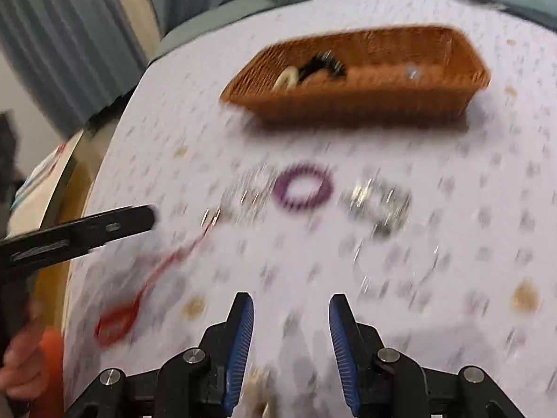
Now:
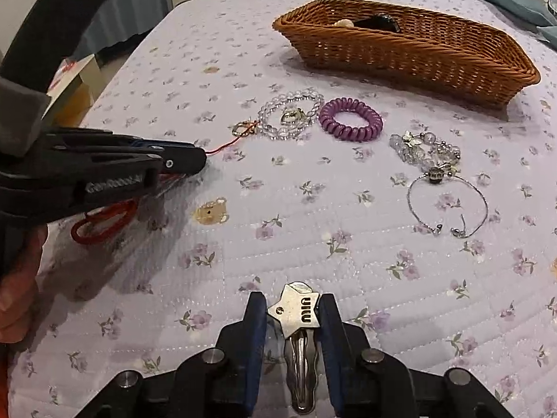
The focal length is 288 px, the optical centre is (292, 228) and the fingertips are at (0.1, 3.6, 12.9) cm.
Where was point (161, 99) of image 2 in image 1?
[142, 193]
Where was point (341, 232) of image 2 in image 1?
[293, 311]
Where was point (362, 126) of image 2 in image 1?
[312, 193]
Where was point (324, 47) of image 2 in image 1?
[272, 108]
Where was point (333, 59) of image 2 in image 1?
[284, 116]
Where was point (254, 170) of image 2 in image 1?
[222, 262]
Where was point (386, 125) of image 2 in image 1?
[336, 182]
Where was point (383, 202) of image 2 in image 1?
[331, 272]
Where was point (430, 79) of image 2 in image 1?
[379, 112]
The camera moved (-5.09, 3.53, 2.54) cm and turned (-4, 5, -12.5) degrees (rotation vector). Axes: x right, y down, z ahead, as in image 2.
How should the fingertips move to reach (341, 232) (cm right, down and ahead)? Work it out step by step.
Same point in image 1: (293, 311)
Lens distortion: small
Without the rotation = (293, 311) rotated by (4, -5, 12.5) degrees = (253, 286)
Shift in x = 253 - 341 = -88 px
Pixels from centre = 253 - 292 = -39 px
Depth = (focal length * move right - pixels from centre * move ahead) / shift = (288 * (-5.09) - (-39) * 2.54) / (-88) = (-1465.92 - (-99.06)) / (-88) = -1366.86 / (-88) = 15.5 cm
Right of the camera = (x - centre x) * depth / focal length = (341 - 292) * 15.5 / 288 = 2.6 cm
Down from the camera = (y - centre y) * depth / focal length = (232 - 228) * 15.5 / 288 = 0.2 cm
Offset = (right, down, depth) - fingertips = (2.6, 0.2, 15.5) - (0.1, 3.6, 12.9) = (2.5, -3.4, 2.6) cm
Between the fingers? no
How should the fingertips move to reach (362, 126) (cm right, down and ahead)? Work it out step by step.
Same point in image 1: (312, 193)
Lens distortion: small
Without the rotation = (312, 193) rotated by (4, -5, 12.5) degrees = (296, 175)
Shift in x = 296 - 362 = -66 px
Pixels from centre = 296 - 292 = 4 px
Depth = (focal length * move right - pixels from centre * move ahead) / shift = (288 * (-5.09) - 4 * 2.54) / (-66) = (-1465.92 - 10.16) / (-66) = -1476.08 / (-66) = 22.4 cm
Right of the camera ~ 5.8 cm
Down from the camera ~ -8.4 cm
Offset = (right, down, depth) - fingertips = (5.8, -8.4, 22.4) - (0.1, 3.6, 12.9) = (5.7, -12.0, 9.5) cm
Between the fingers? no
